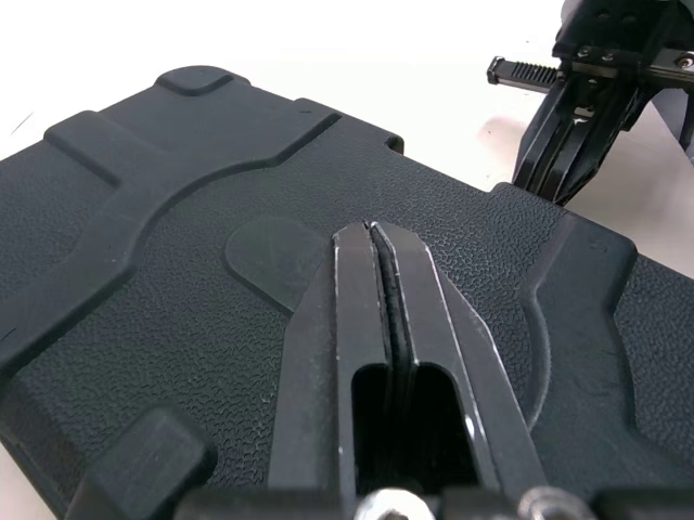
Q1. Work out how far the spot at column 600, row 276 is from the camera's viewpoint.
A1. 12.1 centimetres

Q2. distance the spot at column 318, row 362 and the spot at column 654, row 263
A2. 12.0 centimetres

Q3. The spot at column 675, row 278 from the spot at column 415, row 313, distance?
A3. 10.4 centimetres

Q4. Need depth of the spot at column 654, row 263 from the camera.
A4. 12.8 centimetres

Q5. Is the spot at column 415, row 313 more remote from the camera than the spot at column 233, row 236? (yes/no)
A5. no

